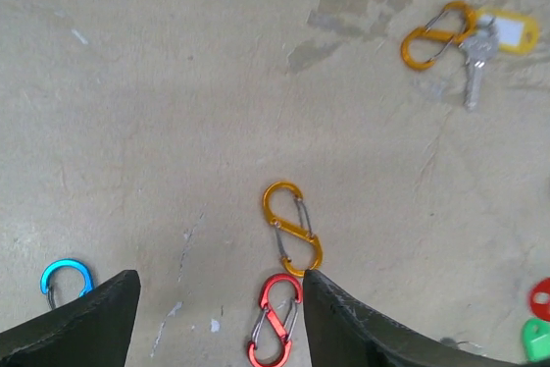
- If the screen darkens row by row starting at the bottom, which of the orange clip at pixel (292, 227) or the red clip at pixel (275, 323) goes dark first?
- The red clip
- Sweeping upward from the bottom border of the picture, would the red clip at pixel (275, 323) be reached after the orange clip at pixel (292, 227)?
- No
